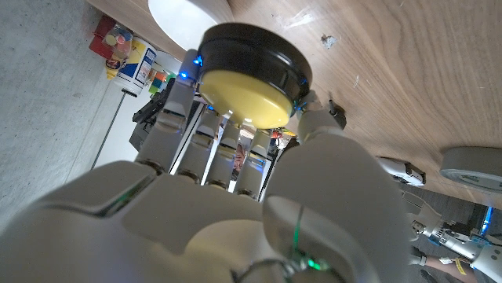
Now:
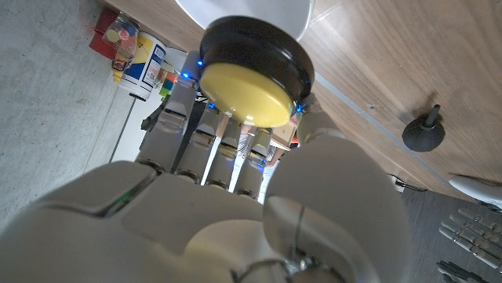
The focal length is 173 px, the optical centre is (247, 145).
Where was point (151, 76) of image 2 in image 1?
[143, 75]
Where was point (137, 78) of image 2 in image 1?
[131, 76]
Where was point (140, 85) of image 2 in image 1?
[133, 82]
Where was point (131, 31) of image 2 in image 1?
[127, 36]
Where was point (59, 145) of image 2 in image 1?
[56, 133]
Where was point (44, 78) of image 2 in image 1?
[51, 73]
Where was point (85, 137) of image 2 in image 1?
[77, 128]
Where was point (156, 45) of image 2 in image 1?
[148, 49]
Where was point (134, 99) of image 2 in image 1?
[124, 95]
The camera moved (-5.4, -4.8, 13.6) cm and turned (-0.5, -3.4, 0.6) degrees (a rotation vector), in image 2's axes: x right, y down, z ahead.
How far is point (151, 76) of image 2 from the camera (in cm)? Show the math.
Match in image 1: (143, 75)
Lens distortion: small, but non-square pixels can throw off triangulation
Depth: about 68.7 cm
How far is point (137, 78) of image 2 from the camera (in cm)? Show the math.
Match in image 1: (131, 76)
Lens distortion: small
With the camera's turn undone = (131, 76) rotated by (0.5, 3.4, -0.6) degrees = (144, 78)
Parallax in x = 144 - 137 = 7 px, too small to triangulate
Depth: about 65.1 cm
